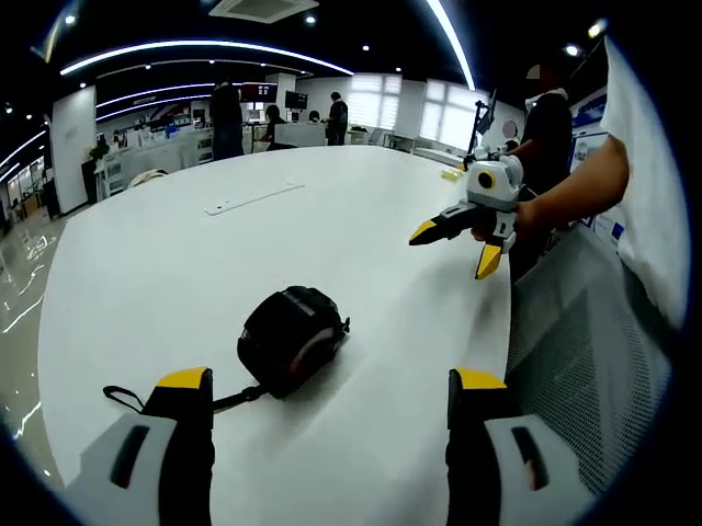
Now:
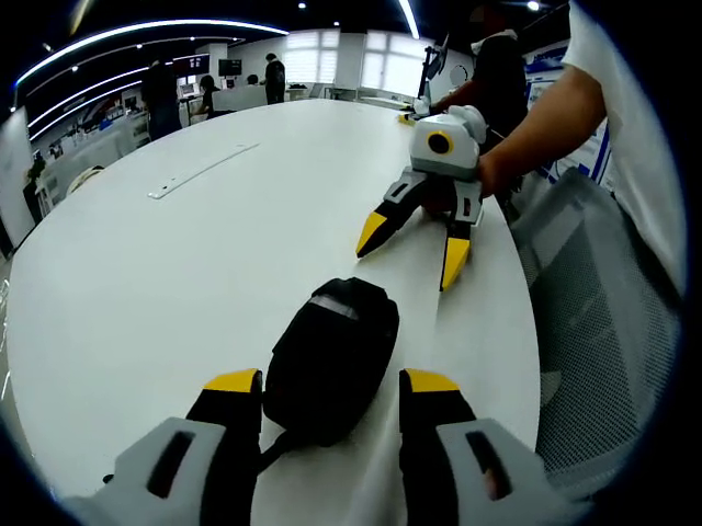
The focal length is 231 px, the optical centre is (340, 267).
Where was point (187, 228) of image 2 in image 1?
[232, 243]
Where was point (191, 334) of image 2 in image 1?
[216, 312]
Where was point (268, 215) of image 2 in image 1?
[296, 246]
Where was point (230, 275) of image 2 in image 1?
[256, 282]
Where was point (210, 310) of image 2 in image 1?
[234, 301]
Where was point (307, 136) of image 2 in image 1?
[350, 184]
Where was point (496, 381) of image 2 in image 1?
[441, 408]
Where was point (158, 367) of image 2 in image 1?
[185, 327]
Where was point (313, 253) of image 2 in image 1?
[320, 279]
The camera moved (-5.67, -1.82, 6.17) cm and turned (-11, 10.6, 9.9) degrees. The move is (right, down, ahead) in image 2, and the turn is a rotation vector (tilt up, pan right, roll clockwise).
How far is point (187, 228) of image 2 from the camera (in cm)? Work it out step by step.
Match in image 1: (232, 243)
Lens distortion: too large to triangulate
Depth by eye ≈ 24.2 cm
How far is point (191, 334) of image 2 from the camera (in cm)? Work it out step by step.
Match in image 1: (216, 312)
Lens distortion: too large to triangulate
Depth by eye ≈ 15.3 cm
